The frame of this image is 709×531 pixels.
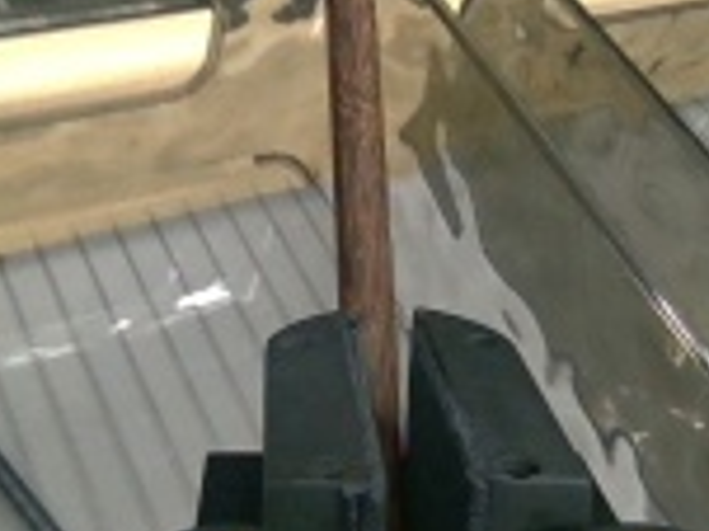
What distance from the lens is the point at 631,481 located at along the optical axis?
24.5cm

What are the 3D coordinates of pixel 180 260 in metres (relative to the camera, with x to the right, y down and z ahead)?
(-0.044, -0.001, 0.255)

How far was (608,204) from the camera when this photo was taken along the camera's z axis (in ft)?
0.782

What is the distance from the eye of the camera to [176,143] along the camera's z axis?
255 millimetres

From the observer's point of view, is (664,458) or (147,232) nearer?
(664,458)

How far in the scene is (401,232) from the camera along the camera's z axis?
282 millimetres

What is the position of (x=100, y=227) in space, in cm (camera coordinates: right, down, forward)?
(-6.5, -0.9, 25.5)

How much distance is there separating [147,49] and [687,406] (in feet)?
0.474

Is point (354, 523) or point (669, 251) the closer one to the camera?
point (354, 523)

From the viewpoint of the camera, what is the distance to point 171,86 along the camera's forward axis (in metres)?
0.243

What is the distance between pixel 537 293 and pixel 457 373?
177mm

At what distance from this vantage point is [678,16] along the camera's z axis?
335mm

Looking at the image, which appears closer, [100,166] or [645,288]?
[645,288]

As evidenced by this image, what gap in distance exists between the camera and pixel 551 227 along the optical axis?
25.4 cm

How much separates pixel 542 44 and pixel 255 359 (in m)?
0.101

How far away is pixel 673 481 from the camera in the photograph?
0.769ft

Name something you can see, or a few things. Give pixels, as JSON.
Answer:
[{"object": "thin brown chopstick", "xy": [354, 72]}]

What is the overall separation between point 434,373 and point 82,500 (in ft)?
0.457
